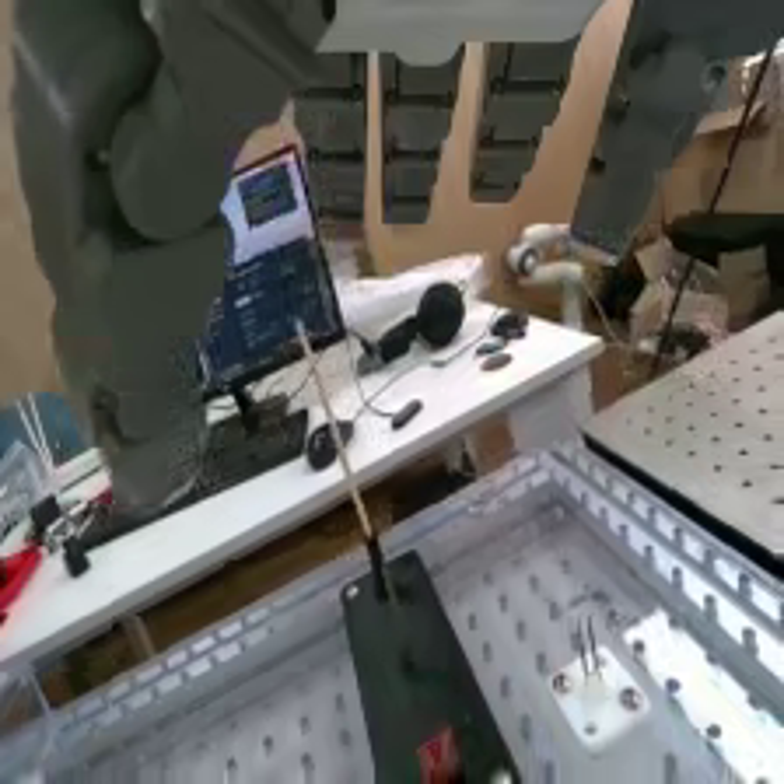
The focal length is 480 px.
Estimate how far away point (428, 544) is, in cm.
41.6
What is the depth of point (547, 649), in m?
0.293
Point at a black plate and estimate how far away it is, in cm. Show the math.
Position in the image: (418, 673)
Edges: (357, 688), (470, 665)
Apparent size = √((470 − 357)² + (688 − 665)²) = 115 px
Physical size ≈ 7.3 cm
Depth = focal length × physical size / apparent size = 480 × 7.3 / 115 = 30.5 cm
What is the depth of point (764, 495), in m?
0.330
